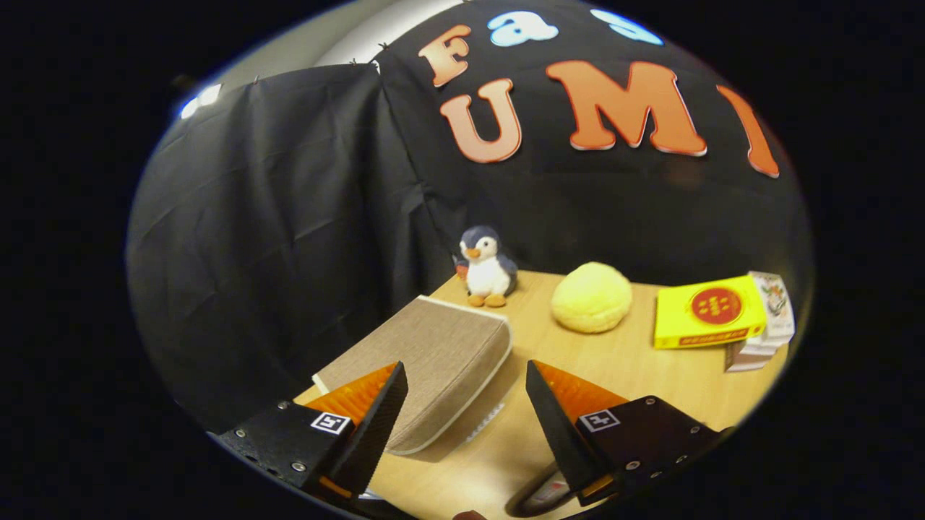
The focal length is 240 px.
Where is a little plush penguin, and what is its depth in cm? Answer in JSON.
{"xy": [486, 267], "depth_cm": 64.7}
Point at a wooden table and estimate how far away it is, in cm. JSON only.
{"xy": [651, 375], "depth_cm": 29.0}
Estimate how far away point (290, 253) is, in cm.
70.6
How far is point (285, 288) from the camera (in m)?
0.69
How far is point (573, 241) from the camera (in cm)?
72.4
